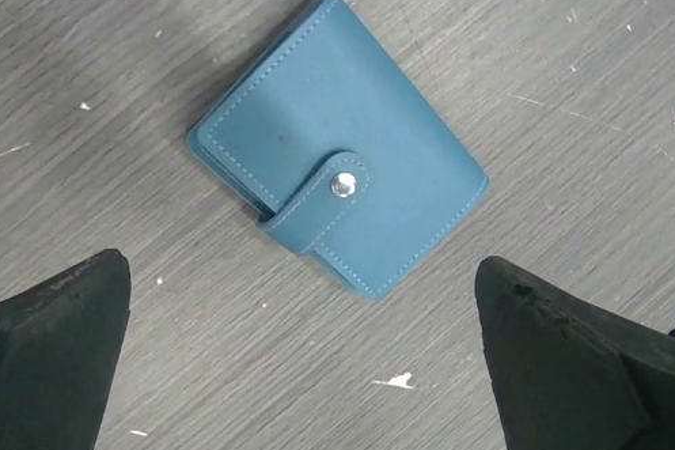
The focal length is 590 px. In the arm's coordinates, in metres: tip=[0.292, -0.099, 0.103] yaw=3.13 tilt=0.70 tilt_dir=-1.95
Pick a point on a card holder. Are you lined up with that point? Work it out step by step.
Card holder: pixel (323, 136)
Going straight down, the gripper lands at: (240, 192)
Error right in the image ≈ 0.029 m
Error up in the image ≈ 0.021 m
Image right, in the arm's axes = (cos(yaw), sin(yaw)) = (cos(3.13), sin(3.13)) = (-1.000, 0.012)
Image up, in the arm's axes = (-sin(yaw), cos(yaw)) = (-0.012, -1.000)
Move = error right * image right + error up * image up = 0.029 * (-1.000, 0.012) + 0.021 * (-0.012, -1.000) = (-0.029, -0.021) m
Target = tip + move = (0.292, -0.099) + (-0.029, -0.021) = (0.263, -0.120) m
Length of the move = sqrt((-0.029)^2 + (-0.021)^2) = 0.036 m
Lined up (within 0.02 m)? 0.036 >= 0.02, so no
